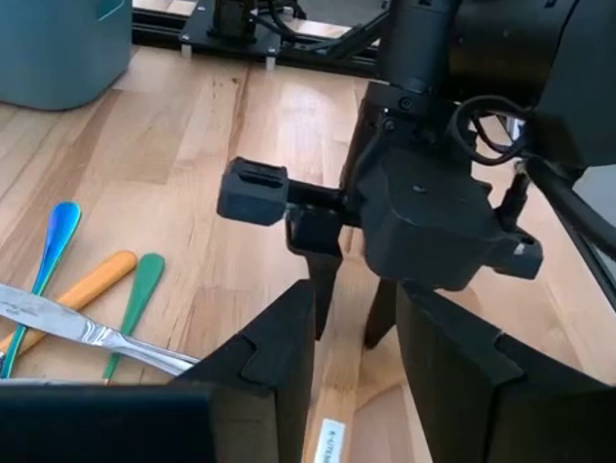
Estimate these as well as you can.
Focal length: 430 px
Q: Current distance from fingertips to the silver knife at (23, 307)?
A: 0.234 m
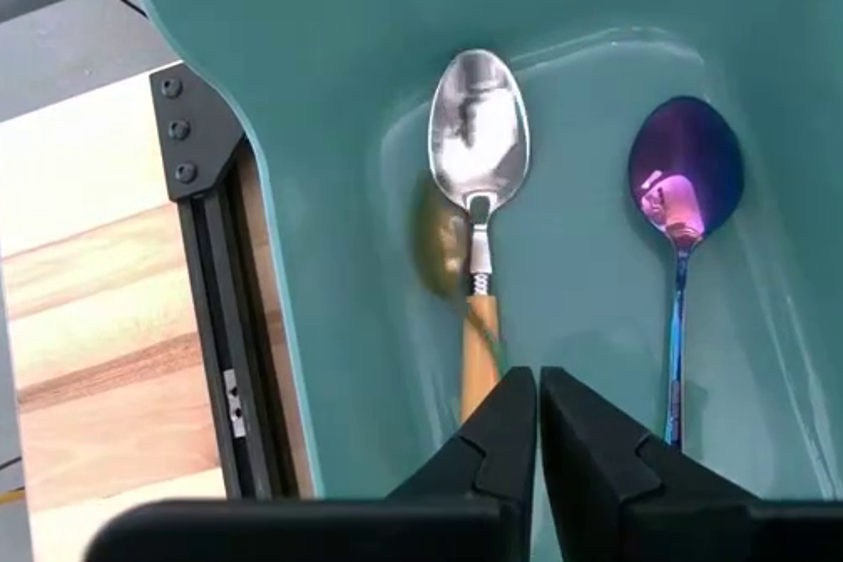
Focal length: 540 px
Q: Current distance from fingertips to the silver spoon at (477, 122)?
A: 0.144 m
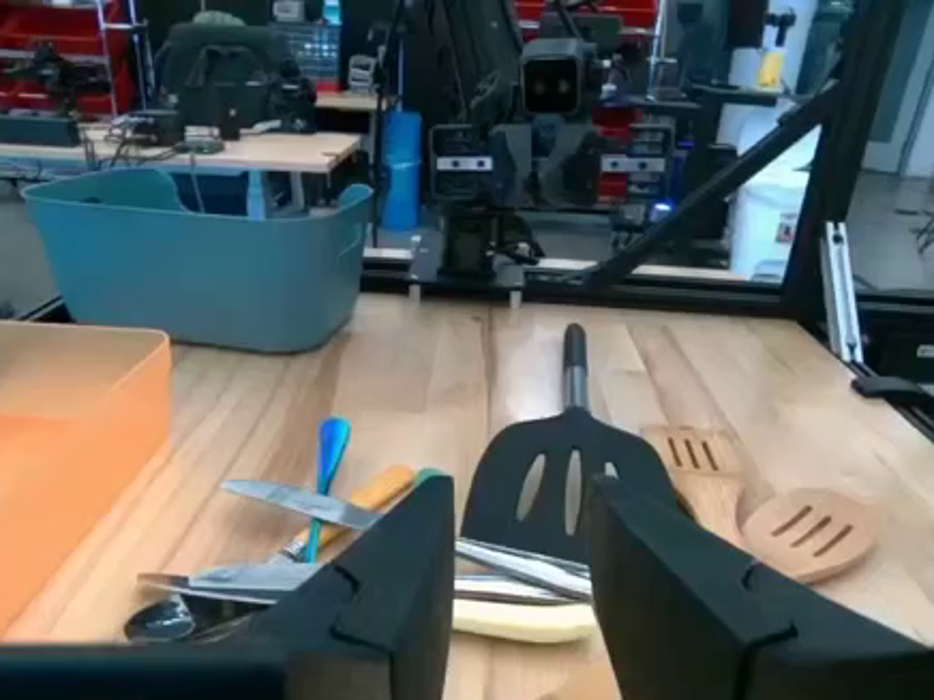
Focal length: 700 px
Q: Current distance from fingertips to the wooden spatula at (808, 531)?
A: 0.358 m
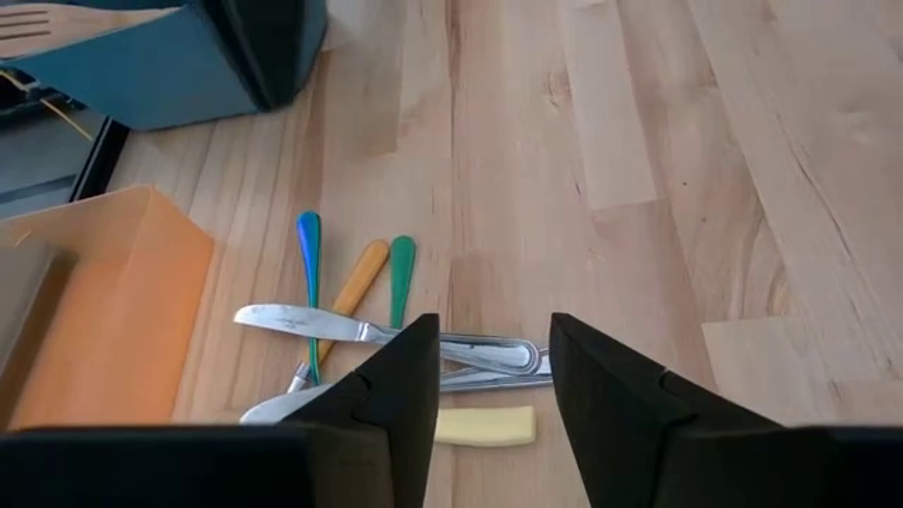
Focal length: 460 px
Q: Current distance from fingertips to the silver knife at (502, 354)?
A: 0.155 m
